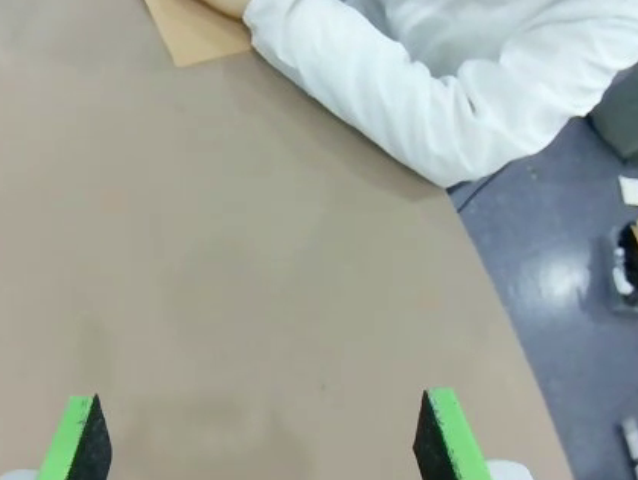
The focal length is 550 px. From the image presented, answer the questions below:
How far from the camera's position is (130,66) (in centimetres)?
51.7

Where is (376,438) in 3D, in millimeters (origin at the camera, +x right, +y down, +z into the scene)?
(52, 170, 457)

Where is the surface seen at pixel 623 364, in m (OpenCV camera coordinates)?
(1.070, 0.425, 1.697)

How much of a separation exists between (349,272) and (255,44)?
0.251 metres

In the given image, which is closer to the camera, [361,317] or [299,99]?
[361,317]

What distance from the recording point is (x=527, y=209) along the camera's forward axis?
5.869ft

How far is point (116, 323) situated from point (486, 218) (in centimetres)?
148.1

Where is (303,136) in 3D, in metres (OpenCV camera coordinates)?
(-0.014, -0.103, 0.542)

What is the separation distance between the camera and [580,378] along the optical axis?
162.6 centimetres

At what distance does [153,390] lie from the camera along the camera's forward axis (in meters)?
0.418

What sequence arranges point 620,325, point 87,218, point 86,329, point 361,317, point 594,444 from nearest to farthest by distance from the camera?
point 86,329 → point 87,218 → point 361,317 → point 594,444 → point 620,325

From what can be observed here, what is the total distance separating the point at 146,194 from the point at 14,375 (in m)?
0.196

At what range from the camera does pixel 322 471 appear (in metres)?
0.433

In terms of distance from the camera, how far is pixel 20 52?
19.21 inches

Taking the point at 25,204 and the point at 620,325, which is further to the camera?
the point at 620,325

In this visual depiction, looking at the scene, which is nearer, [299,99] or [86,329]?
[86,329]

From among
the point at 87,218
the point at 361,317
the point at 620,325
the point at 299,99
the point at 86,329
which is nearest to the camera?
the point at 86,329

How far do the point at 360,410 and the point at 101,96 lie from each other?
379 millimetres

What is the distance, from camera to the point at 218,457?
414mm

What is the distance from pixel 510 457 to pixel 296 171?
346 millimetres

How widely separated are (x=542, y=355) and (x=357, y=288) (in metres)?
1.337

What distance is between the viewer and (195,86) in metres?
0.528

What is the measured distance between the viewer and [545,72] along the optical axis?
1.579ft
